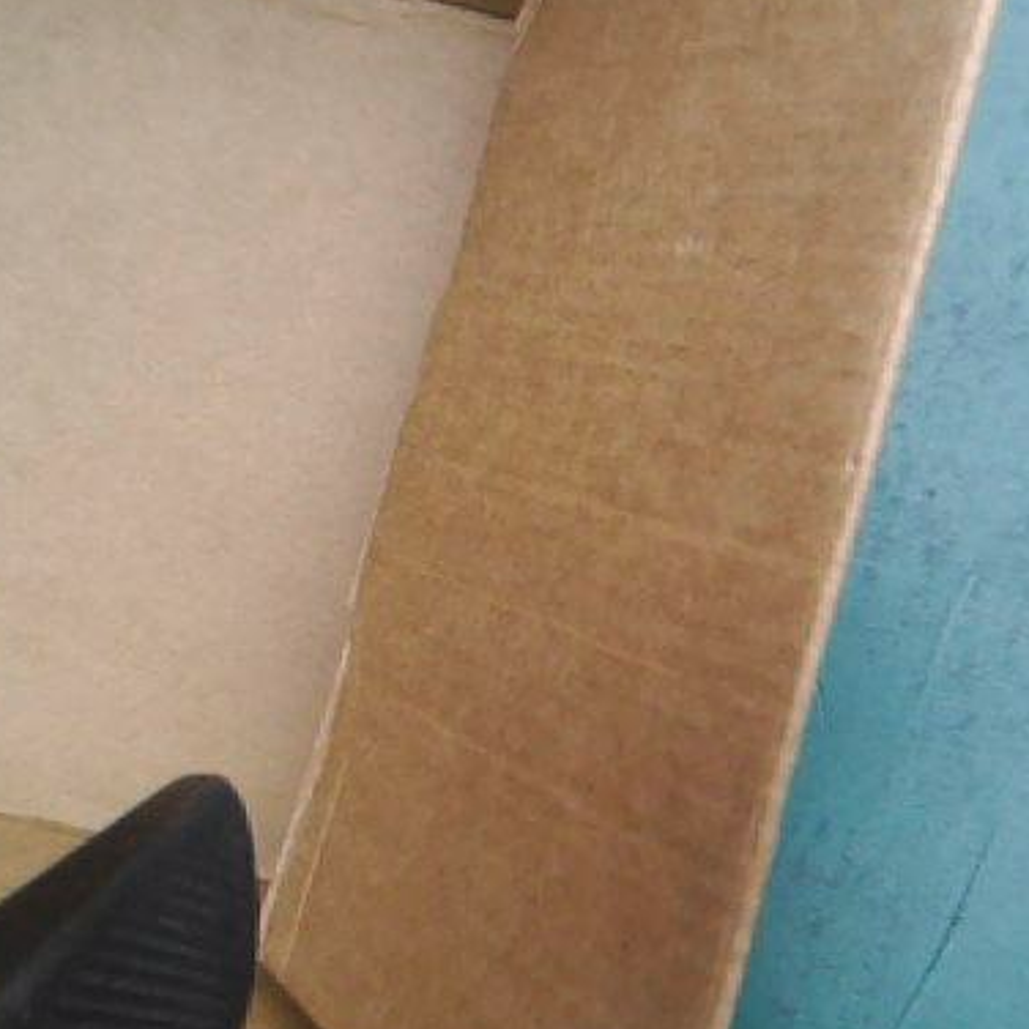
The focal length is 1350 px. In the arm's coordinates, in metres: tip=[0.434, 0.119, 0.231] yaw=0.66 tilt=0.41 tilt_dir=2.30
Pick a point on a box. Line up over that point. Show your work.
Box: pixel (203, 264)
Where the gripper would land: (686, 713)
Offset right in the picture ≈ -0.098 m
Offset up in the picture ≈ 0.087 m
Picture right, in the arm's axes = (cos(yaw), sin(yaw)) = (cos(0.66), sin(0.66)) = (0.790, 0.613)
Picture up, in the arm's axes = (-sin(yaw), cos(yaw)) = (-0.613, 0.790)
Move = offset right × picture right + offset up × picture up = -0.098 × (0.790, 0.613) + 0.087 × (-0.613, 0.790) = (-0.131, 0.009) m
Goal = tip + move = (0.434, 0.119) + (-0.131, 0.009) = (0.303, 0.128) m
Length of the move = √((-0.131)² + 0.009²) = 0.131 m
Lined up already (within 0.02 m)? 0.131 ≥ 0.02, so no
